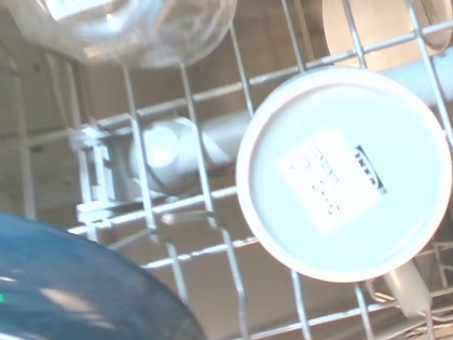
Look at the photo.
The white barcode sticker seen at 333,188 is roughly 1.0 inches across.
